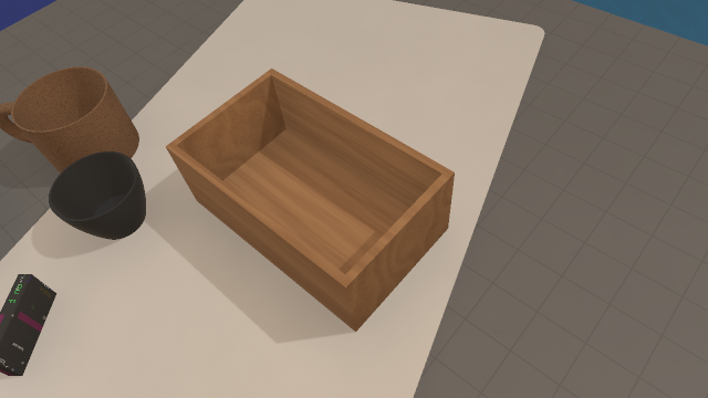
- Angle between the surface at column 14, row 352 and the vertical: 0 degrees
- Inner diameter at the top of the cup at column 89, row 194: 58 mm
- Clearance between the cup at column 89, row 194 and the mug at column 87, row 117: 19 mm
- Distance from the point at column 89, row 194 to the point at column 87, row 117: 57 mm
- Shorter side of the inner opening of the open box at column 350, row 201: 88 mm
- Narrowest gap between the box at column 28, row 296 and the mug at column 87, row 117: 100 mm
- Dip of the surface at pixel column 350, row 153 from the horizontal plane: 90 degrees
